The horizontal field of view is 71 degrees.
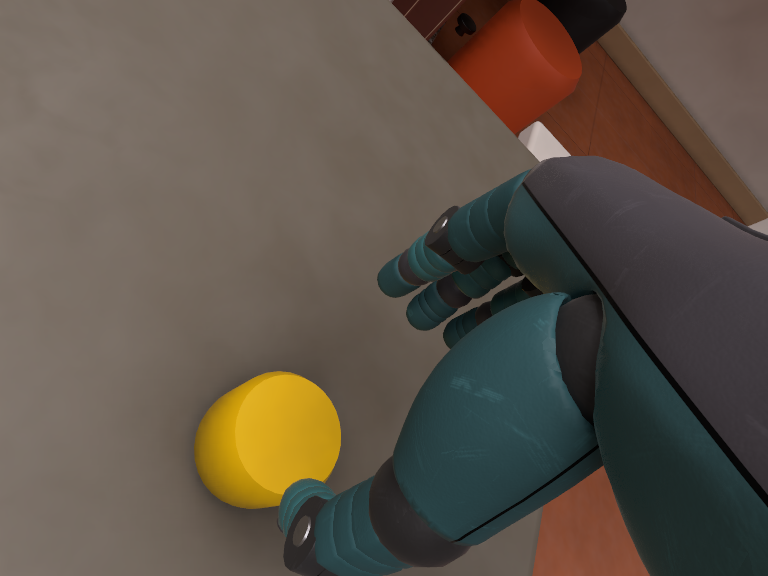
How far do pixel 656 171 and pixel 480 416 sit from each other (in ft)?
10.564

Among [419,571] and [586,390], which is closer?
[586,390]

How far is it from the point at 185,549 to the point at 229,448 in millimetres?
50

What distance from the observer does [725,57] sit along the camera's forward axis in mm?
2918

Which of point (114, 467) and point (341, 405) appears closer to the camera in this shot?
point (114, 467)

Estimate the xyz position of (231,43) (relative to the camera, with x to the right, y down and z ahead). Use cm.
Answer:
(-9.4, -15.1, 33.3)

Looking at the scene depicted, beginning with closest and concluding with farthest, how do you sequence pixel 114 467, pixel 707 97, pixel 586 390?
pixel 586 390 < pixel 114 467 < pixel 707 97

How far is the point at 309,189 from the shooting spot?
328 millimetres

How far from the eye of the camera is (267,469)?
20.8 centimetres

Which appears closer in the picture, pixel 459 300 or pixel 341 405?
pixel 459 300

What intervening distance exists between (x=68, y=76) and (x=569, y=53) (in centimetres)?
171.8

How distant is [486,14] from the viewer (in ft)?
7.598

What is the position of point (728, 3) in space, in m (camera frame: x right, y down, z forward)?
(1.757, -1.451, 2.745)

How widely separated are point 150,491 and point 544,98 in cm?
166.9

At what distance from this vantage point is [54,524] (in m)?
0.195

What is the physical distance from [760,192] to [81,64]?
4020 millimetres

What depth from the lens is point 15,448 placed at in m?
0.196

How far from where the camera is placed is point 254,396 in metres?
0.216

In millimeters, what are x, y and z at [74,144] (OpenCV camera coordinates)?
(-144, -67, 250)

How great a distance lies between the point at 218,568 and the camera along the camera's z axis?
222 mm

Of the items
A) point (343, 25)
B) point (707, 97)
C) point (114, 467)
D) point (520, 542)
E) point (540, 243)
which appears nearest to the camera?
point (540, 243)

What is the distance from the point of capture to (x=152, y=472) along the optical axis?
22.0 centimetres

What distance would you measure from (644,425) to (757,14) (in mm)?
3552
